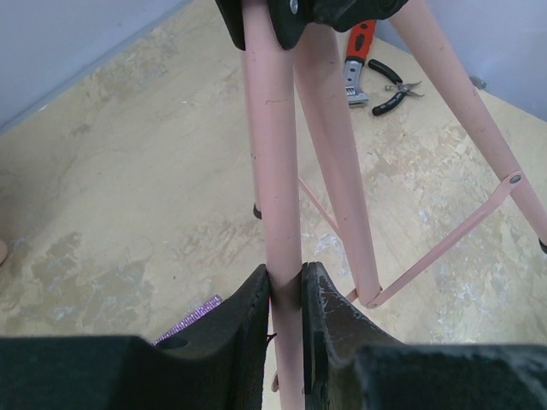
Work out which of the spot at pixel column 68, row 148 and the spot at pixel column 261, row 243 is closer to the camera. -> The spot at pixel column 261, row 243.
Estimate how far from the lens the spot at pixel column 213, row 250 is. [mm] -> Looks like 420 millimetres.
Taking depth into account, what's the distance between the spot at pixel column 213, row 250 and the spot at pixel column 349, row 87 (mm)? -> It comes to 291 millimetres.
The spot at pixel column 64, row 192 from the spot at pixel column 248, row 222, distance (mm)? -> Estimated: 222 millimetres.
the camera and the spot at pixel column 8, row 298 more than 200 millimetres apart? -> Yes.
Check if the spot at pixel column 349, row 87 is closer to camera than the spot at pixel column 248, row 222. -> No.
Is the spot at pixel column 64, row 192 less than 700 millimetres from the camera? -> Yes.
